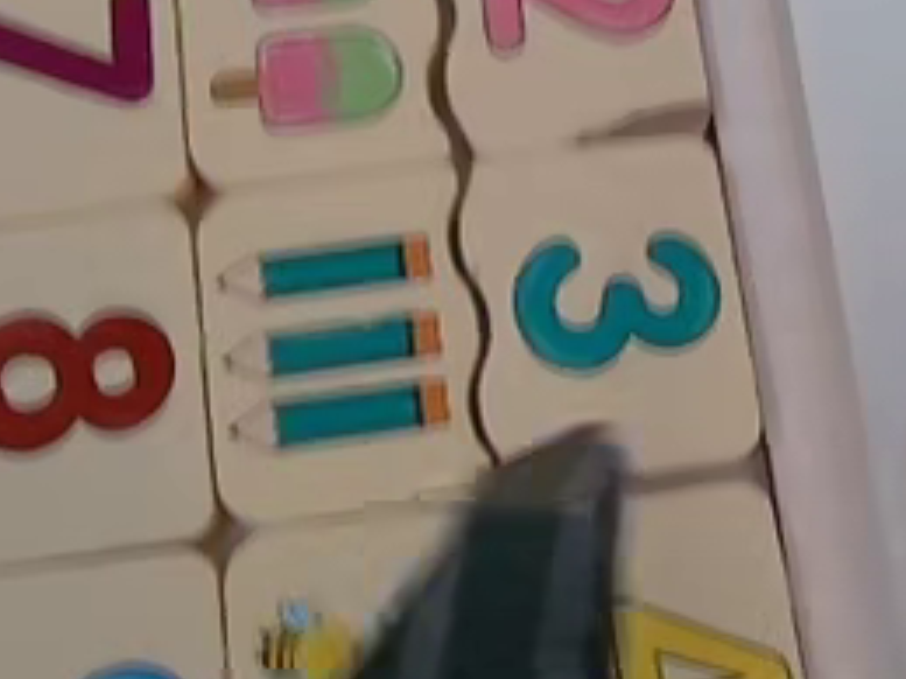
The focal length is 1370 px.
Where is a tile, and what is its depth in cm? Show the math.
Location: (57, 327)
Endpoints: (43, 227), (78, 550)
Span in pixels = sqrt((78 - 43)**2 + (550 - 227)**2) = 325 px
True span ~ 3.4 cm
Depth = focal length * true span / span in pixels = 1370 * 3.4 / 325 = 14.3 cm
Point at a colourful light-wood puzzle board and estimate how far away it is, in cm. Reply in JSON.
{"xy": [190, 152], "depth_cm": 14.1}
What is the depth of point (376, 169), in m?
0.14
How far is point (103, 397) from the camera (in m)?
0.14
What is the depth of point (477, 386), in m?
0.14
